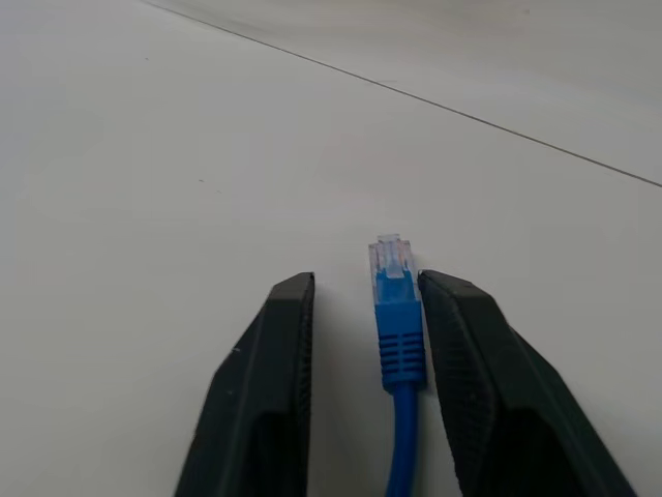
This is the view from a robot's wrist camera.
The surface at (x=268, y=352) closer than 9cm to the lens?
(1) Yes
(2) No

1

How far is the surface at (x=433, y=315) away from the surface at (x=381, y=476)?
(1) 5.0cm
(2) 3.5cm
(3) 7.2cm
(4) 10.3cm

2

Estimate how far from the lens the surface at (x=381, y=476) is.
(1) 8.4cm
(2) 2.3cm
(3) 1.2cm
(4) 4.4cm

1

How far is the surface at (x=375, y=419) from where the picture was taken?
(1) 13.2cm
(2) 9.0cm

2

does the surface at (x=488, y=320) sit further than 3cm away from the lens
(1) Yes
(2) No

1

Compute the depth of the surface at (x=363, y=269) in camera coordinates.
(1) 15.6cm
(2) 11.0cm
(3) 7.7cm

2

